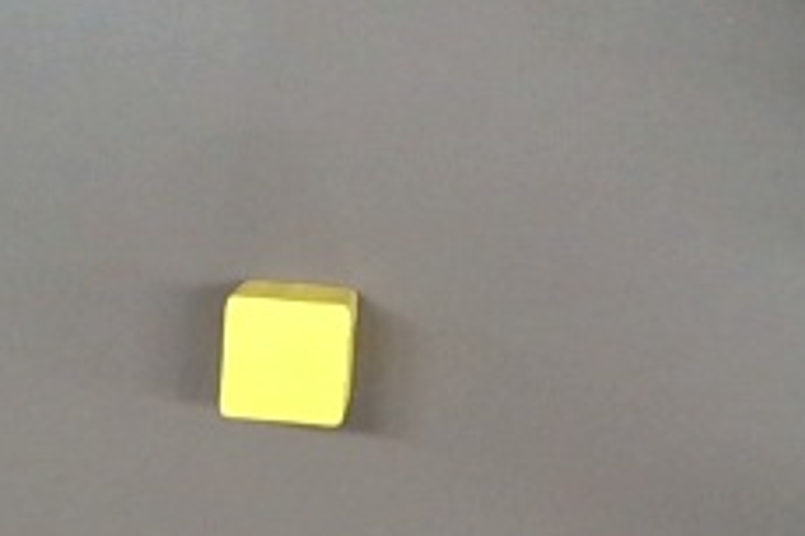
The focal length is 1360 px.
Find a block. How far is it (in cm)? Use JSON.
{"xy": [288, 334], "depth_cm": 53.5}
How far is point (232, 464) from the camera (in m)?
0.60
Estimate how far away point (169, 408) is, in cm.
59.8
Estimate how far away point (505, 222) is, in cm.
57.5
